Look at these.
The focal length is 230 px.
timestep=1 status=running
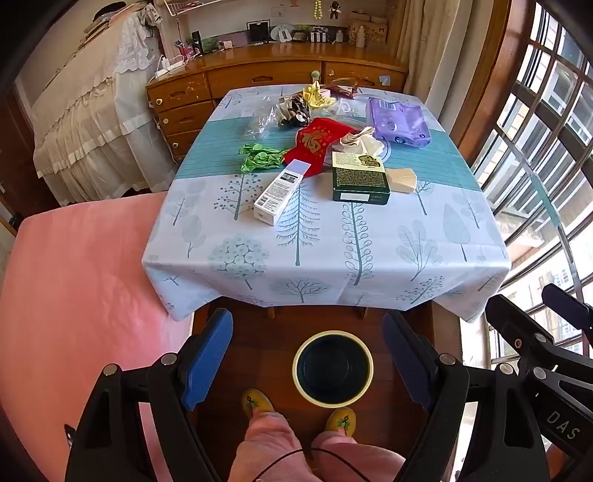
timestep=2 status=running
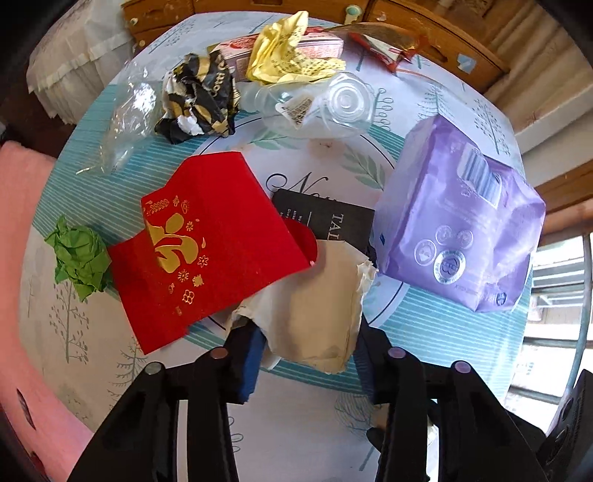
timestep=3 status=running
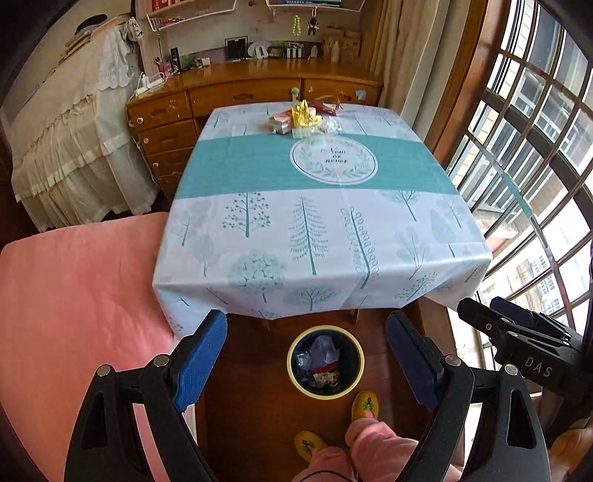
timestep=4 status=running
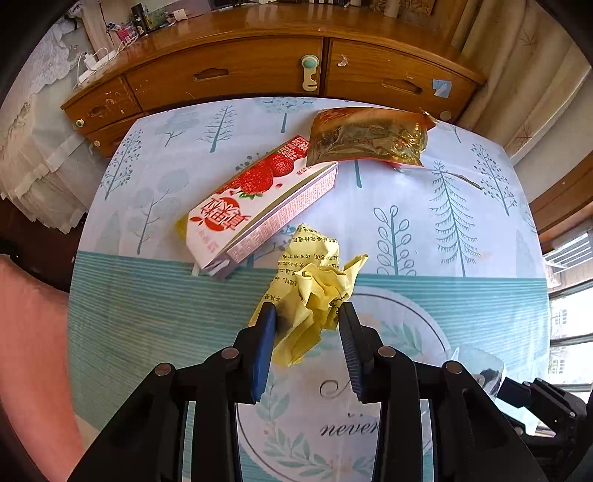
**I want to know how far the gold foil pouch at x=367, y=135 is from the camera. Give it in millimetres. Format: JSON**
{"answer_mm": 165}

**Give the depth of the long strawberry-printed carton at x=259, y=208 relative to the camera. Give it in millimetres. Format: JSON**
{"answer_mm": 162}

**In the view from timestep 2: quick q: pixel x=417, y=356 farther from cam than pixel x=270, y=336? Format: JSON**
{"answer": true}

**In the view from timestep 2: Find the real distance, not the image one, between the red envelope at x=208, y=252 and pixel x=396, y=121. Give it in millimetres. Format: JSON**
{"answer_mm": 229}

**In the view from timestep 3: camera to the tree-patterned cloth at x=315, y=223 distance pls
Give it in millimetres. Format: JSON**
{"answer_mm": 395}

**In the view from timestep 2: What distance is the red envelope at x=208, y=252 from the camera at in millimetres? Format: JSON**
{"answer_mm": 113}

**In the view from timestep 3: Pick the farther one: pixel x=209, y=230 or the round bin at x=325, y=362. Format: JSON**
{"answer": "round bin at x=325, y=362"}

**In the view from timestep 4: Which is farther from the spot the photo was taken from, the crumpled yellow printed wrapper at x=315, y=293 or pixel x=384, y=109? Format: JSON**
{"answer": "pixel x=384, y=109"}

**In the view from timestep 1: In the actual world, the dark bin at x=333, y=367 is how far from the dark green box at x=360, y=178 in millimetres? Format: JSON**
{"answer_mm": 760}

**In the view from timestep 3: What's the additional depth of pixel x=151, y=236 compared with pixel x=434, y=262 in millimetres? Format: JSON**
{"answer_mm": 146}

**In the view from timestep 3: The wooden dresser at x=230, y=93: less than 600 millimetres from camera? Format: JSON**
{"answer": false}

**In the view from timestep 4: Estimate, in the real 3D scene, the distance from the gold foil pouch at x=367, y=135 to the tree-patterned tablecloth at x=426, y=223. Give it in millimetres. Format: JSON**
{"answer_mm": 106}

